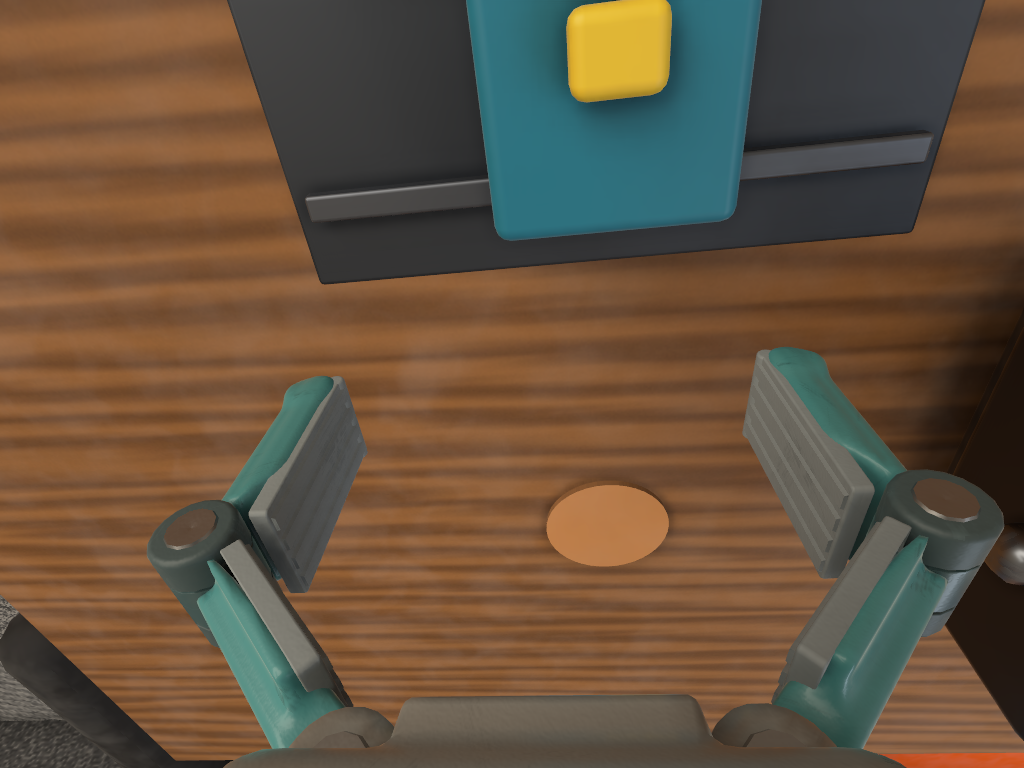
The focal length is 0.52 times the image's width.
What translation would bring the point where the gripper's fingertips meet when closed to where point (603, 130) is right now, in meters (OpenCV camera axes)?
(0.022, -0.090, 0.048)

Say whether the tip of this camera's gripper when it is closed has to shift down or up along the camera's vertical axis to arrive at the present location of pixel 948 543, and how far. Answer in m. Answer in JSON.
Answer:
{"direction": "down", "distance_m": 0.019}

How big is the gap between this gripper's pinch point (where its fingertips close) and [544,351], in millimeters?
157

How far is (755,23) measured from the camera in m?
0.17

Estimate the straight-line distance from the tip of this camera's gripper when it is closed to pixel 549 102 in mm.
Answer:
107

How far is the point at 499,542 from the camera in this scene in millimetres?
381

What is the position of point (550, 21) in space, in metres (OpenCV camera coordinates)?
(0.012, -0.111, 0.167)

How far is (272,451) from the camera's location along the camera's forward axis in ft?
0.36

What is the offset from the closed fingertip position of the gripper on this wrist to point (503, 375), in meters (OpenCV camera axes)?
(-0.013, -0.009, 0.165)

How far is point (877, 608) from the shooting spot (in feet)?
0.24

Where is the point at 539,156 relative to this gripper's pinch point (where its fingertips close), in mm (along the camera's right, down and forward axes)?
(1, -83, 54)

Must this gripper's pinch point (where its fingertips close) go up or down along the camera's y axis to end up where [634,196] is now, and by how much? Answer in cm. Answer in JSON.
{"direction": "up", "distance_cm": 7.2}

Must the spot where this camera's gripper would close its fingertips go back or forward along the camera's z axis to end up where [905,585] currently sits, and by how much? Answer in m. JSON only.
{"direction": "back", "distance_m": 0.058}

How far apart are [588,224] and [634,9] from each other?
0.222ft

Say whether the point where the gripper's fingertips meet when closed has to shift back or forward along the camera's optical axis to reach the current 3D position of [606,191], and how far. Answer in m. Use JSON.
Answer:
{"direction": "forward", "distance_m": 0.060}

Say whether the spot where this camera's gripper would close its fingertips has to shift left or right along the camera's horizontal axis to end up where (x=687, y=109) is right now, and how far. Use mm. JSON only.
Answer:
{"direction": "right", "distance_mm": 49}

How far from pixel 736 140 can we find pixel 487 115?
0.277ft

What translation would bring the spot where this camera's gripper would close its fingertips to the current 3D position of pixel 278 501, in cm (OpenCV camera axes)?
(-5.2, 1.7, -3.5)

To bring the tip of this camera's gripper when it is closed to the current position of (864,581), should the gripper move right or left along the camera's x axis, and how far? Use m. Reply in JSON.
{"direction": "right", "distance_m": 0.040}
